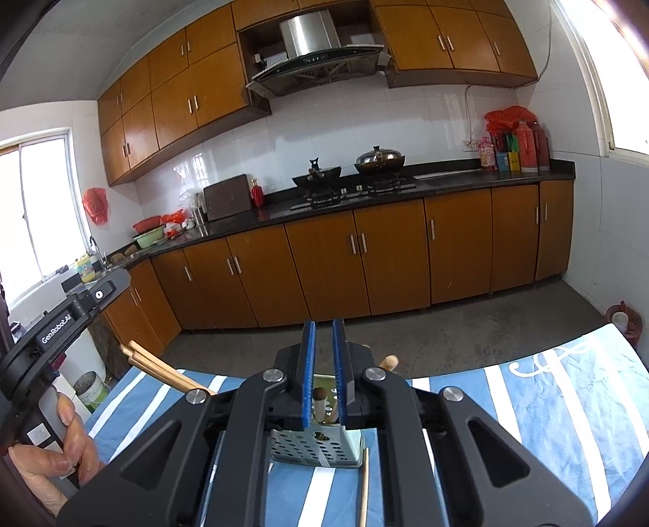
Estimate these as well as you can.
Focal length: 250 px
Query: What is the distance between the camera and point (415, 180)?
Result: 145.6 centimetres.
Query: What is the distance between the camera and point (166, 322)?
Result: 161.6 centimetres.
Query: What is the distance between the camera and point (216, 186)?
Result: 179.4 centimetres.
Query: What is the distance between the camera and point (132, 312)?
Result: 131.5 centimetres.
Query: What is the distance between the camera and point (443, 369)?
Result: 101.9 centimetres.
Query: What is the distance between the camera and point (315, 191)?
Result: 147.6 centimetres.
